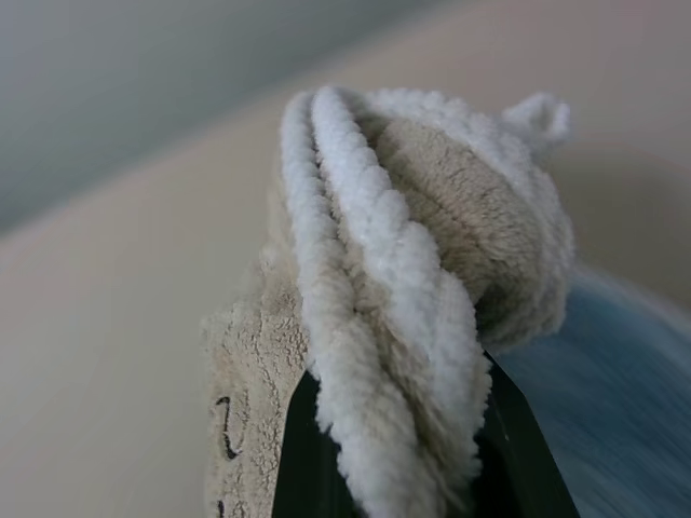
> Say which is more distant from the camera: the spot at pixel (x=435, y=117) or the spot at pixel (x=617, y=450).
A: the spot at pixel (x=617, y=450)
B: the spot at pixel (x=435, y=117)
A
> Say which is more distant from the camera: the spot at pixel (x=675, y=395) or the spot at pixel (x=468, y=326).
A: the spot at pixel (x=675, y=395)
B: the spot at pixel (x=468, y=326)
A
> Say which is more distant from the camera: the spot at pixel (x=580, y=408) or the spot at pixel (x=342, y=423).
A: the spot at pixel (x=342, y=423)
B: the spot at pixel (x=580, y=408)
B
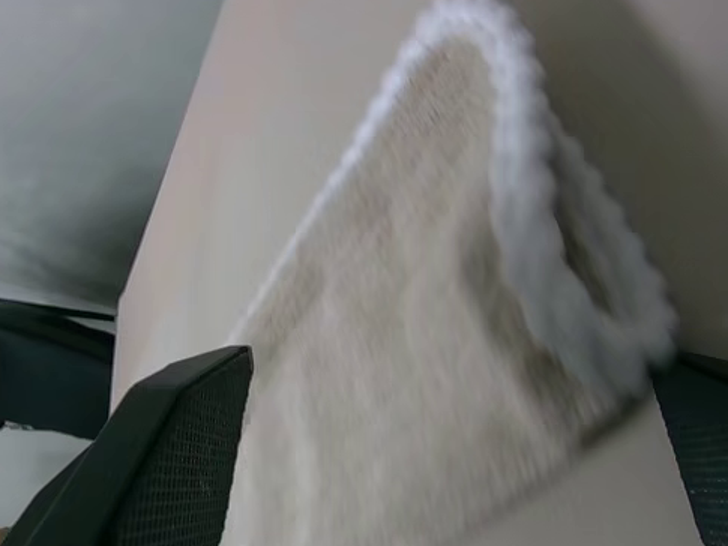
> Say which is more distant from the camera: the spot at pixel (x=323, y=317) or the spot at pixel (x=197, y=372).
A: the spot at pixel (x=323, y=317)
B: the spot at pixel (x=197, y=372)
A
> Say which is more distant from the camera: the spot at pixel (x=637, y=266) or the spot at pixel (x=391, y=365).
A: the spot at pixel (x=637, y=266)
B: the spot at pixel (x=391, y=365)
B
> Say which is more distant from the camera: the spot at pixel (x=206, y=380) or the spot at pixel (x=370, y=416).
A: the spot at pixel (x=370, y=416)
B: the spot at pixel (x=206, y=380)
A
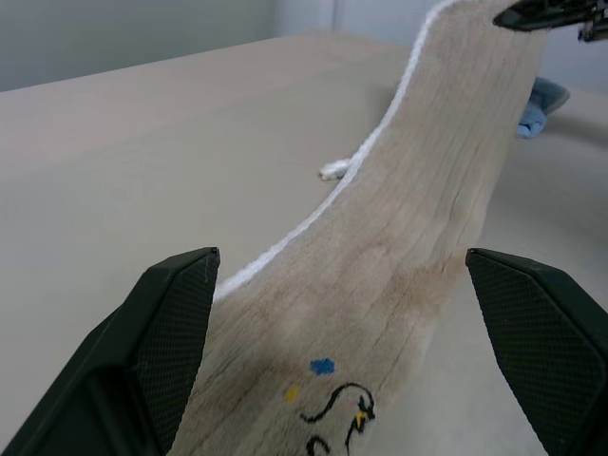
> Say which is more distant from the camera: the spot at pixel (x=409, y=314) or the spot at pixel (x=330, y=373).
A: the spot at pixel (x=330, y=373)
B: the spot at pixel (x=409, y=314)
B
> Say which is more distant from the camera: the spot at pixel (x=503, y=275) or the spot at pixel (x=253, y=310).
A: the spot at pixel (x=253, y=310)
B: the spot at pixel (x=503, y=275)
A
> Say which is more distant from the camera: the spot at pixel (x=506, y=300) or the spot at pixel (x=132, y=370).
A: the spot at pixel (x=506, y=300)
B: the spot at pixel (x=132, y=370)
A
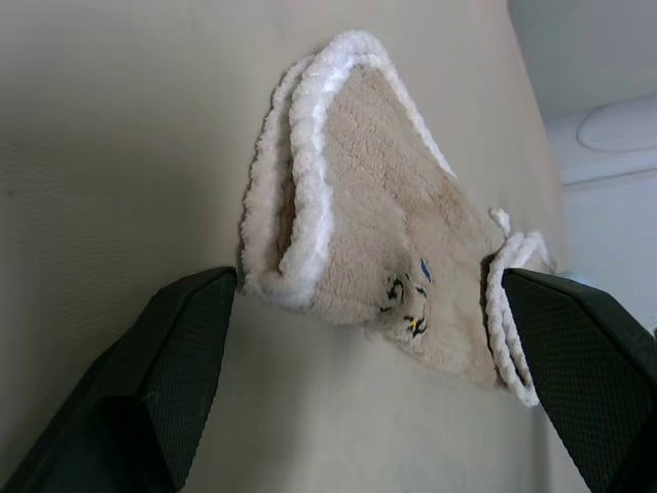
> Say which is more distant from the camera: the spot at pixel (x=384, y=220) or the spot at pixel (x=25, y=104).
A: the spot at pixel (x=25, y=104)
B: the spot at pixel (x=384, y=220)
B
> Say which is more distant from the camera: the spot at pixel (x=76, y=328) or the spot at pixel (x=386, y=118).
A: the spot at pixel (x=76, y=328)
B: the spot at pixel (x=386, y=118)
B
> Say which is more distant from the camera: the spot at pixel (x=566, y=329) or the spot at pixel (x=343, y=340).
A: the spot at pixel (x=566, y=329)
B: the spot at pixel (x=343, y=340)
B
